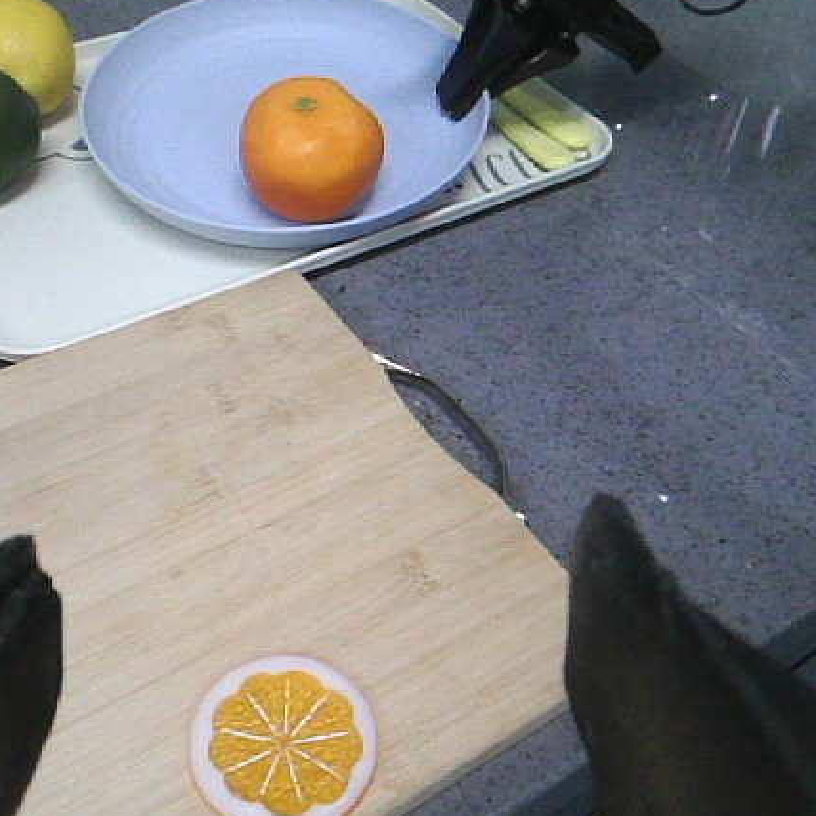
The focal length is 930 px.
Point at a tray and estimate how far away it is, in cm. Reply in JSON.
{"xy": [58, 264], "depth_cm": 47.7}
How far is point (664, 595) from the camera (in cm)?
9.3
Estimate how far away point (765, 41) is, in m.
0.652
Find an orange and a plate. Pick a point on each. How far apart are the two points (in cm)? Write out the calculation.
Orange: pixel (308, 138), depth ≈ 46.5 cm
Plate: pixel (169, 96), depth ≈ 58.9 cm
Difference across the image ≈ 10.9 cm
Depth difference = 58.9 - 46.5 = 12.4 cm
Total distance = sqrt(difference across the image^2 + depth difference^2) = sqrt(10.9^2 + 12.4^2) = 16.5 cm
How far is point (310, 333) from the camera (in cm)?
43.0
